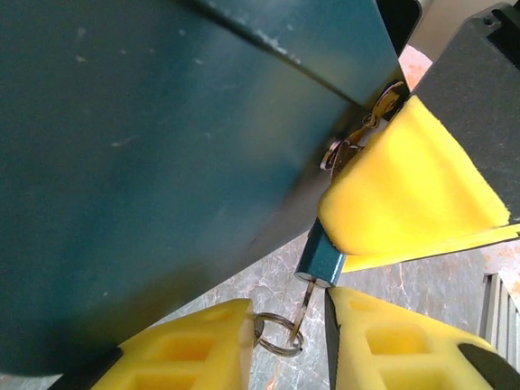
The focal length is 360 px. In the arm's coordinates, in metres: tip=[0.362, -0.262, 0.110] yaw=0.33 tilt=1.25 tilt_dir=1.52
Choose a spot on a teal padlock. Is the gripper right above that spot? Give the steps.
Teal padlock: pixel (320, 262)
Where the gripper would land: (117, 351)
Offset right in the picture ~ 0.001 m
Offset up in the picture ~ 0.009 m
Picture right, in the arm's axes = (cos(yaw), sin(yaw)) = (cos(0.33), sin(0.33)) = (0.946, 0.324)
Picture up, in the arm's axes = (-sin(yaw), cos(yaw)) = (-0.324, 0.946)
Move = offset right * picture right + offset up * picture up = 0.001 * (0.946, 0.324) + 0.009 * (-0.324, 0.946) = (-0.002, 0.009) m
New position = tip + move = (0.362, -0.262) + (-0.002, 0.009) = (0.360, -0.253) m
Distance to move = sqrt((-0.002)**2 + 0.009**2) = 0.009 m
Lined up (within 0.02 m)? 0.009 < 0.02, so yes
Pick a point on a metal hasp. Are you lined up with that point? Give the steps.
Metal hasp: pixel (361, 136)
Where the gripper would land: (117, 351)
Offset right in the picture ~ 0.000 m
Offset up in the picture ~ 0.042 m
Picture right, in the arm's axes = (cos(yaw), sin(yaw)) = (cos(0.33), sin(0.33)) = (0.946, 0.324)
Picture up, in the arm's axes = (-sin(yaw), cos(yaw)) = (-0.324, 0.946)
Move = offset right * picture right + offset up * picture up = 0.000 * (0.946, 0.324) + 0.042 * (-0.324, 0.946) = (-0.014, 0.040) m
New position = tip + move = (0.362, -0.262) + (-0.014, 0.040) = (0.348, -0.222) m
Distance to move = sqrt((-0.014)**2 + 0.040**2) = 0.042 m
Lined up (within 0.02 m)? 0.042 >= 0.02, so no
